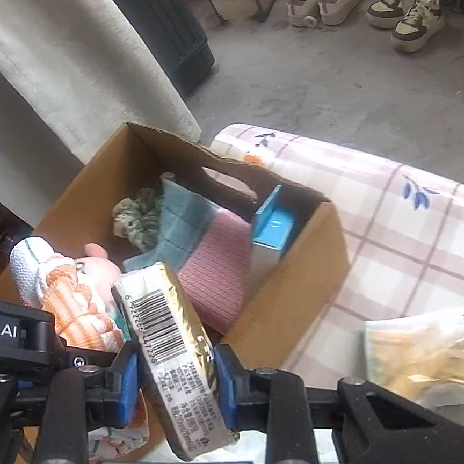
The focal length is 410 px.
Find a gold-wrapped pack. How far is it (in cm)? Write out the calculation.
Location: (169, 355)
Edges: (145, 268), (207, 452)
Span in pixels = √((207 - 145)² + (452 - 268)²) = 194 px
Physical span ≈ 6.2 cm
Depth = focal length · physical span / span in pixels = 410 · 6.2 / 194 = 13.1 cm
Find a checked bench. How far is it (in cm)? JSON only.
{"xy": [433, 232], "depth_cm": 38.9}
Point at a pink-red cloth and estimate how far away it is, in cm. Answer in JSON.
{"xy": [218, 264], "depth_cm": 45.0}
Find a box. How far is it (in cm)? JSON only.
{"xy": [293, 296], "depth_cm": 34.3}
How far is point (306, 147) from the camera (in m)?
0.529
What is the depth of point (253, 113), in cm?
120.9
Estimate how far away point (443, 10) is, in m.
0.997
